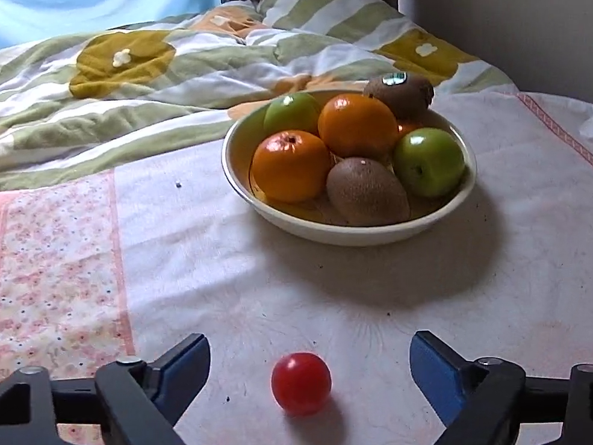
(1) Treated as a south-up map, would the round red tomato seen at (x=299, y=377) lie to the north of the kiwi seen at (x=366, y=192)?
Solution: yes
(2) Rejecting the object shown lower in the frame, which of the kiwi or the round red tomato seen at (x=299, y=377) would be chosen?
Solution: the kiwi
